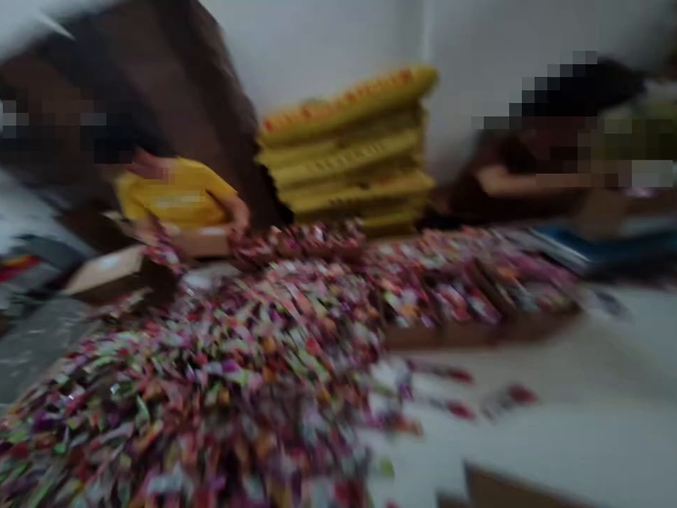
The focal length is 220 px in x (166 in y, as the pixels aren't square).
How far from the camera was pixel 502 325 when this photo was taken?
22.76 inches

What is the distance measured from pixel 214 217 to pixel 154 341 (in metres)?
0.689

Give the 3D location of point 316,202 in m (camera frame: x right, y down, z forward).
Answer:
(-0.158, -0.462, 1.488)

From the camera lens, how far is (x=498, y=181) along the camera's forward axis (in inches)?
32.31

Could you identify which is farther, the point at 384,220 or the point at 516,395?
the point at 384,220

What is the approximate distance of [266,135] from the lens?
1.152 metres

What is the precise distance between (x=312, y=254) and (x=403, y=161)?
103.7 centimetres

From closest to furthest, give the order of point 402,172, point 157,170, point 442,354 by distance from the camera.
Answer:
point 442,354 < point 157,170 < point 402,172

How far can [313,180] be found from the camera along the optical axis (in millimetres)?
1351

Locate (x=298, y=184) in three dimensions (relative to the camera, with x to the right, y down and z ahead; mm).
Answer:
(-265, -585, 1383)

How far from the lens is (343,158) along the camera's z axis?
1276 mm

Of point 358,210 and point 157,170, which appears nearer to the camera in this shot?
point 157,170

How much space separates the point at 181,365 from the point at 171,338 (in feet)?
0.378

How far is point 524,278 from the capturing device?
62.1cm

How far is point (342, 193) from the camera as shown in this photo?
1467mm

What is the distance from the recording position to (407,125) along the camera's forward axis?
125.4 cm

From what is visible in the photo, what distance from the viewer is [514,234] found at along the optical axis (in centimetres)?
99.5

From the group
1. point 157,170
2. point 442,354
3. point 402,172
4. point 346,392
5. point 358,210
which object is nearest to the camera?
point 346,392

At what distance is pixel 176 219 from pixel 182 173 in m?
0.261

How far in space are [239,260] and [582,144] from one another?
3.682 ft

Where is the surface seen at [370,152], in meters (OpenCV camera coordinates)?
(0.163, -0.747, 1.283)

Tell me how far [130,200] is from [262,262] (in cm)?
66.8

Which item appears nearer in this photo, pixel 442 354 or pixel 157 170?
pixel 442 354
